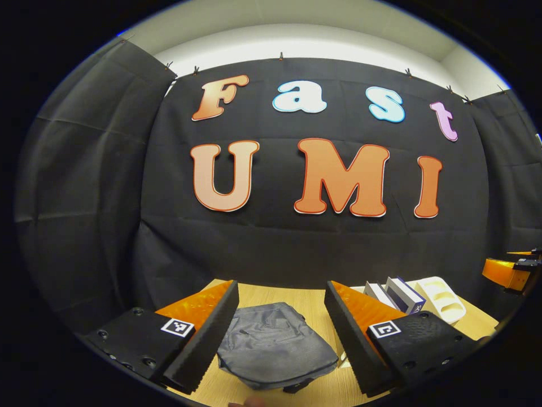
Question: How far do you reckon the point at (x=134, y=159) is from the point at (x=256, y=72) in cm?
Answer: The vector from the point at (x=134, y=159) to the point at (x=256, y=72) has a length of 57.6 centimeters.

Question: Depth to the point at (x=303, y=120), please. (Unit: cm)
Answer: Judging by eye, the point at (x=303, y=120) is 47.4 centimeters from the camera.

Question: The point at (x=134, y=159) is how far from the camera in cm?
Answer: Measured from the camera, the point at (x=134, y=159) is 51.2 centimeters away.

Question: Need depth of the point at (x=310, y=277) from the camera. (Unit: cm)
Answer: Seen from the camera, the point at (x=310, y=277) lies at a depth of 52.1 centimeters.

Question: What depth does the camera see the point at (x=248, y=185) at in cm?
Answer: From where the picture was taken, the point at (x=248, y=185) is about 52.3 centimeters away.

Question: i need the depth for the point at (x=134, y=209)
(Unit: cm)
Answer: The estimated depth of the point at (x=134, y=209) from the camera is 53.7 centimeters.

